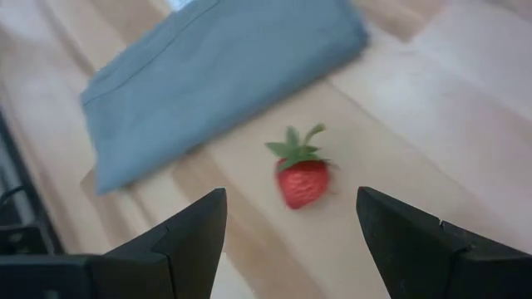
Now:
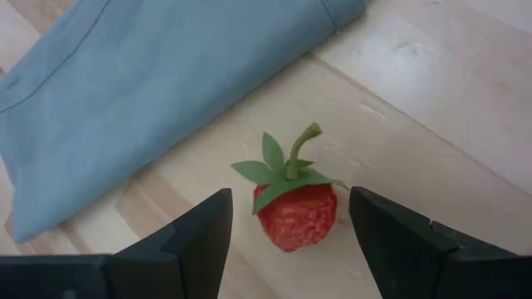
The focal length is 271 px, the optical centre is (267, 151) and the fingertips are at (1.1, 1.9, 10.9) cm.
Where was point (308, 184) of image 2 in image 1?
[312, 159]
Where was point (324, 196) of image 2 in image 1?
[320, 169]
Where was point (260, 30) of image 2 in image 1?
[292, 58]
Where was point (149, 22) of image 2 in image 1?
[213, 45]
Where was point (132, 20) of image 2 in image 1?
[200, 42]
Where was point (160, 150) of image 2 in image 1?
[209, 135]
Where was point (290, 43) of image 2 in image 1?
[310, 69]
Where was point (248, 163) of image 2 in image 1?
[276, 143]
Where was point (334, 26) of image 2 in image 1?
[341, 59]
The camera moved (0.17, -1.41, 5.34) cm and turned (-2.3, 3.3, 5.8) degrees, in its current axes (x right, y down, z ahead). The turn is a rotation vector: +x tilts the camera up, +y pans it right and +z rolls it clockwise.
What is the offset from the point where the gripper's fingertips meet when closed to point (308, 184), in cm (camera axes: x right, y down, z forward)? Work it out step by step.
In image 1: (312, 159)
Lens distortion: small
Without the rotation = (312, 159) rotated by (2.3, -3.3, -5.8) degrees = (296, 144)
Disparity in y = 144 − 184 = -40 px
Pixels from centre = 144 − 151 = -7 px
Depth = (focal length × move down − pixels from centre × move ahead) / disparity = (271 × (-1.41) − (-7) × 5.34) / (-40) = (-382.11 − (-37.38)) / (-40) = -344.73 / (-40) = 8.6 cm
Right of the camera = (x − centre x) × depth / focal length = (308 − 267) × 8.6 / 271 = 1.3 cm
Down from the camera = (y − centre y) × depth / focal length = (184 − 151) × 8.6 / 271 = 1.0 cm
From the fingertips = (right, down, depth) − fingertips = (1.3, 1.0, 8.6) − (1.1, 1.9, 10.9) = (0.2, -0.9, -2.3) cm
If I closed now, would that point be between the fingertips? maybe
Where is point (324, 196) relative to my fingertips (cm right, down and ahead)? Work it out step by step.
In image 1: (320, 169)
Lens distortion: small
Without the rotation = (320, 169) rotated by (2.3, -3.3, -5.8) degrees = (305, 153)
Disparity in y = 153 − 196 = -43 px
Pixels from centre = 153 − 151 = 2 px
Depth = (focal length × move down − pixels from centre × move ahead) / disparity = (271 × (-1.41) − 2 × 5.34) / (-43) = (-382.11 − 10.68) / (-43) = -392.79 / (-43) = 9.1 cm
Right of the camera = (x − centre x) × depth / focal length = (324 − 267) × 9.1 / 271 = 1.9 cm
Down from the camera = (y − centre y) × depth / focal length = (196 − 151) × 9.1 / 271 = 1.5 cm
From the fingertips = (right, down, depth) − fingertips = (1.9, 1.5, 9.1) − (1.1, 1.9, 10.9) = (0.8, -0.4, -1.8) cm
If I closed now, would that point be between the fingertips? yes
